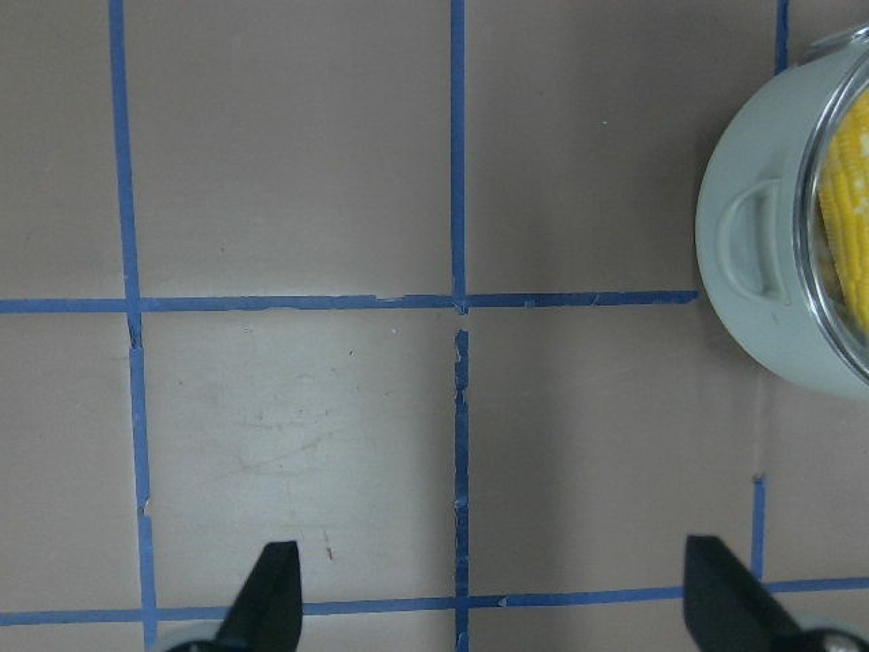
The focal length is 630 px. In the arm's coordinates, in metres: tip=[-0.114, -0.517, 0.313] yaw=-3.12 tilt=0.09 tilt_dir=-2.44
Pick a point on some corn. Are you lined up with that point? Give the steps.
Corn: pixel (843, 189)
Going straight down, the gripper lands at: (427, 381)
Gap right in the picture ~ 0.264 m
Gap up in the picture ~ 0.127 m
Picture right, in the arm's axes = (cos(yaw), sin(yaw)) = (cos(-3.12), sin(-3.12)) = (-1.000, -0.022)
Picture up, in the arm's axes = (-sin(yaw), cos(yaw)) = (0.022, -1.000)
Move = gap right * picture right + gap up * picture up = 0.264 * (-1.000, -0.022) + 0.127 * (0.022, -1.000) = (-0.261, -0.133) m
Goal = tip + move = (-0.114, -0.517) + (-0.261, -0.133) = (-0.375, -0.650) m
Distance to move = sqrt((-0.261)**2 + (-0.133)**2) = 0.293 m
Lined up (within 0.02 m)? 0.293 >= 0.02, so no
